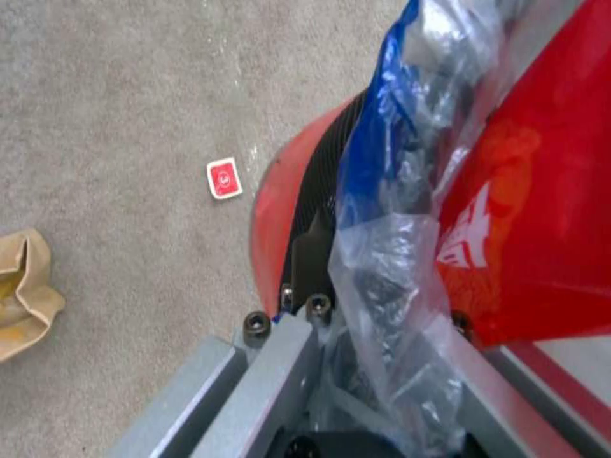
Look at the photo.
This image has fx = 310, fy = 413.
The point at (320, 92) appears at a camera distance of 64.5 cm.
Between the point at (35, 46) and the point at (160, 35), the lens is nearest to the point at (35, 46).
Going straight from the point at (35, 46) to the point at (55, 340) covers 30.4 cm.
